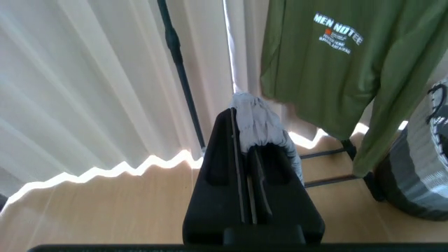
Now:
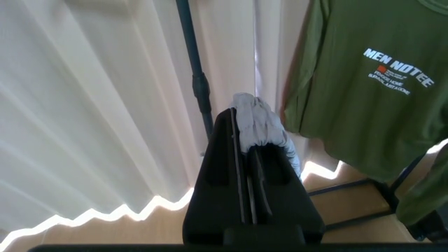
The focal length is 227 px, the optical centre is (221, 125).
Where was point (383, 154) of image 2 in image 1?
[337, 111]
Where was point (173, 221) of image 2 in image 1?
[164, 179]
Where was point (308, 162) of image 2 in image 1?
[290, 132]
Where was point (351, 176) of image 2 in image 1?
[329, 146]
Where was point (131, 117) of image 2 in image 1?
[125, 78]
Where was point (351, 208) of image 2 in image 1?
[324, 172]
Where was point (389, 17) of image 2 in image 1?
out of view
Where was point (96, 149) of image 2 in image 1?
[98, 108]
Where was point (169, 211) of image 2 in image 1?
[162, 169]
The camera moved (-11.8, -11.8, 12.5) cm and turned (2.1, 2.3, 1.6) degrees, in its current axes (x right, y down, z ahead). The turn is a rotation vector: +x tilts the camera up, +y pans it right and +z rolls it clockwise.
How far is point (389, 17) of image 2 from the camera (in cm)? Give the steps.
In image 1: out of view, so can't triangulate
Depth by eye: about 47.2 cm
